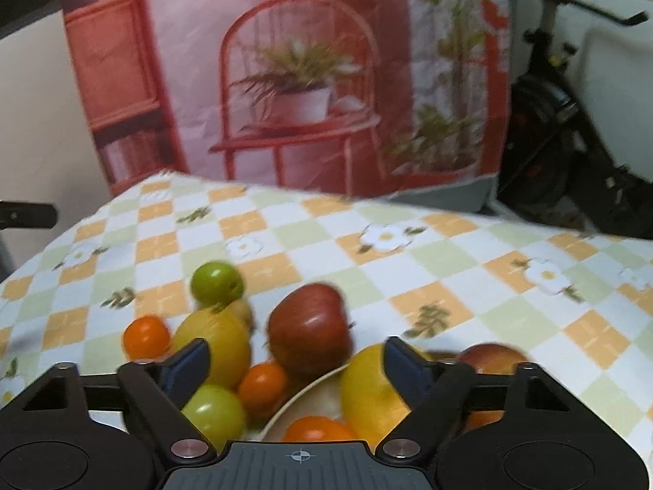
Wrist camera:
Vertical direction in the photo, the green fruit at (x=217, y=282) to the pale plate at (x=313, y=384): down.
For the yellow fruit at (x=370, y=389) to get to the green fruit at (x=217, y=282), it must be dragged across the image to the left.
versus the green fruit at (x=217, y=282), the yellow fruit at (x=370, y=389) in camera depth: closer
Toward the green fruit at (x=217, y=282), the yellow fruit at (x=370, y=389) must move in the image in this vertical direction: up.
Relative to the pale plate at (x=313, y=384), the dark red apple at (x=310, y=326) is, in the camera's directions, 2 mm to the left, 35 mm up and 8 mm forward.
